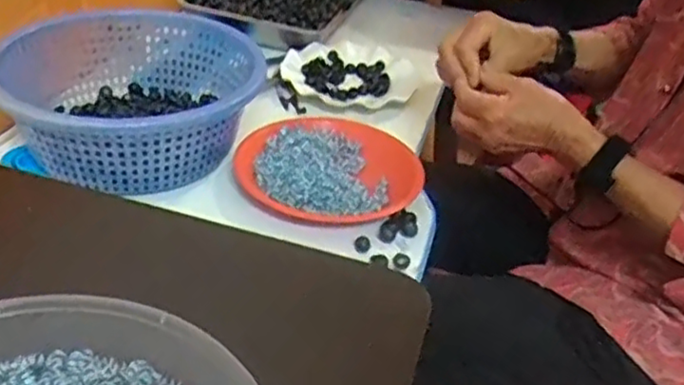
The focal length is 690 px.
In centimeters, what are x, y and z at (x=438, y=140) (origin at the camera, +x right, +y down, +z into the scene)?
(12.5, -6.8, 89.9)

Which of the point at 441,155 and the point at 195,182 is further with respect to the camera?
the point at 441,155

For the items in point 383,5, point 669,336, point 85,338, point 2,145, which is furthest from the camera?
point 383,5

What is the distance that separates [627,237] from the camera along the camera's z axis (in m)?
0.724

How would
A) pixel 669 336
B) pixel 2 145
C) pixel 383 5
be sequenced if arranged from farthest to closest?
pixel 383 5 → pixel 2 145 → pixel 669 336

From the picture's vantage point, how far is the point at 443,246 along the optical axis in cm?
92.4

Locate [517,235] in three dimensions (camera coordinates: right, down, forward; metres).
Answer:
(0.218, 0.053, 0.869)

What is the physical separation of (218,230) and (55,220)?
13.6 centimetres

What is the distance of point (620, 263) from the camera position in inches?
28.77

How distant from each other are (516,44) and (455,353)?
14.40 inches

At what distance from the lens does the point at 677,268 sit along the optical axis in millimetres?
684

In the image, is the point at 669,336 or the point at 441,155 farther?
the point at 441,155

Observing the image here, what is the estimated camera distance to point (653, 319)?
2.289ft

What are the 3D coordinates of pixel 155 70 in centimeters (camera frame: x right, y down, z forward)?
(-23.6, -15.4, 86.3)

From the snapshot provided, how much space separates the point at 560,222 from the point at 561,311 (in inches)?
5.35

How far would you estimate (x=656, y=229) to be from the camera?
660 millimetres

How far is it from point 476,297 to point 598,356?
0.470 feet

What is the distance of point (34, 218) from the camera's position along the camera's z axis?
0.528 metres

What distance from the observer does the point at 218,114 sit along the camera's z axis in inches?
27.05

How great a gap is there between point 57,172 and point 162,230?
228 mm

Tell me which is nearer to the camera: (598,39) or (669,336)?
(669,336)

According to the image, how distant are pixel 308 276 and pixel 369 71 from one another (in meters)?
0.555

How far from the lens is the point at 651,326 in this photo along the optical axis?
0.695m
